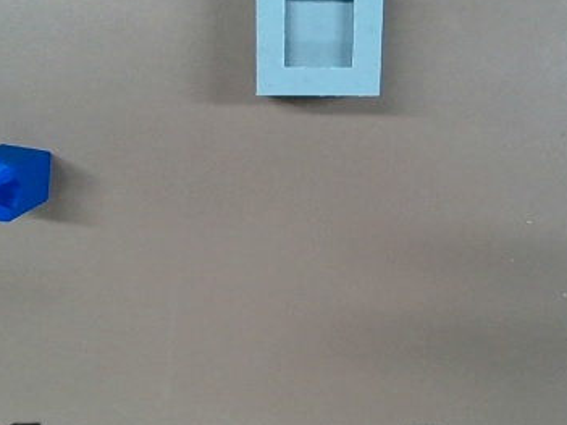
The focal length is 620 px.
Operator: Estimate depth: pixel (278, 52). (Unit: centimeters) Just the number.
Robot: 44.8
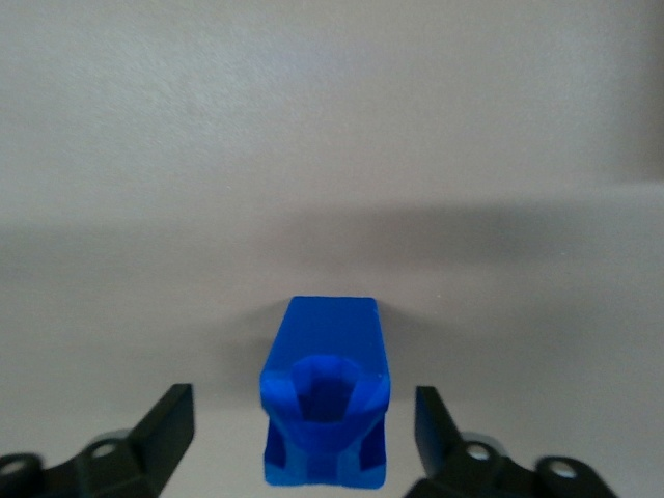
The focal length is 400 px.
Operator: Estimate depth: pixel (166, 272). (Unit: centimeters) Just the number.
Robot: 21.4
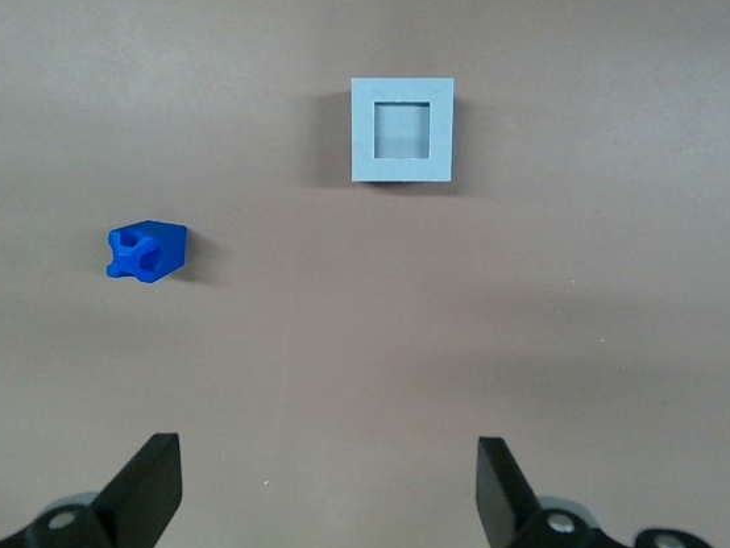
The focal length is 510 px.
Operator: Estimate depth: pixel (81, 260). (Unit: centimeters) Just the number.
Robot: 56.1
